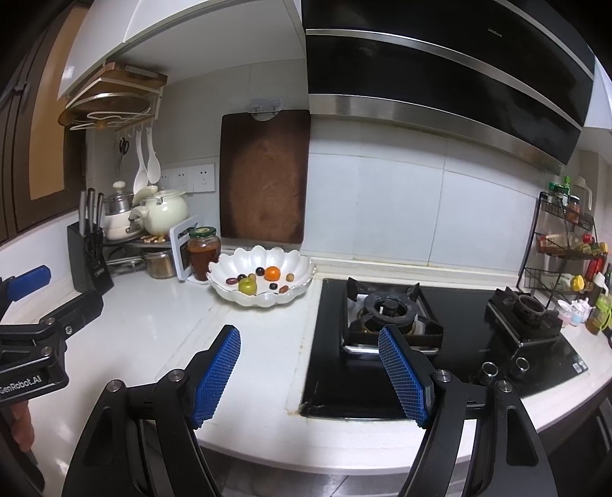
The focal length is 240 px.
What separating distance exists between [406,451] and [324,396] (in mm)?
155

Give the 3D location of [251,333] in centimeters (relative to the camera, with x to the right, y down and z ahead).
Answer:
(-11.9, 14.5, 45.7)

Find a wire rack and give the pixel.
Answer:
(565, 249)

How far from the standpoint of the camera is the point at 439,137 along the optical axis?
0.532 m

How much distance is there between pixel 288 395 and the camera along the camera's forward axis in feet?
1.066

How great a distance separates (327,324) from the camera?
49.4 centimetres

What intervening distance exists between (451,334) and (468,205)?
1.349 ft

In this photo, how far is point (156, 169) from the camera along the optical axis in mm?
576

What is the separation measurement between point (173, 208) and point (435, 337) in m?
0.740

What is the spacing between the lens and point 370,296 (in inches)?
20.21

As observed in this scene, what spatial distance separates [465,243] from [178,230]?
87.3 centimetres

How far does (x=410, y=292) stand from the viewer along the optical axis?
525mm

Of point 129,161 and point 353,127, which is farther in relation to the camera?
point 129,161

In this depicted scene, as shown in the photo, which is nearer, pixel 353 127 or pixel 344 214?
pixel 353 127

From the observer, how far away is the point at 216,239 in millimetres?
633

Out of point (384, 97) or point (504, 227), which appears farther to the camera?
point (504, 227)

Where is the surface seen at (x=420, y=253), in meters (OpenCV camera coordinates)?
(0.347, -0.029, 0.683)

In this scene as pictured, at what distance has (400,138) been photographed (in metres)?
0.556
